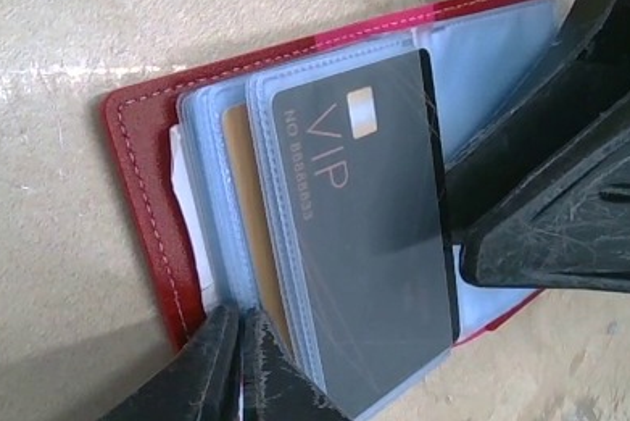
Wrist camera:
**Question:** Were this image turned on its side clockwise, would the gold-tan card at x=236, y=118 be shown above or below the dark grey card marked VIP at x=356, y=133?
**Answer:** above

**Question:** Suppose the gold-tan card at x=236, y=118 stays put and the dark grey card marked VIP at x=356, y=133 gets nudged away from it. Seen from the camera, does the dark grey card marked VIP at x=356, y=133 slide left or right?
**Answer:** right

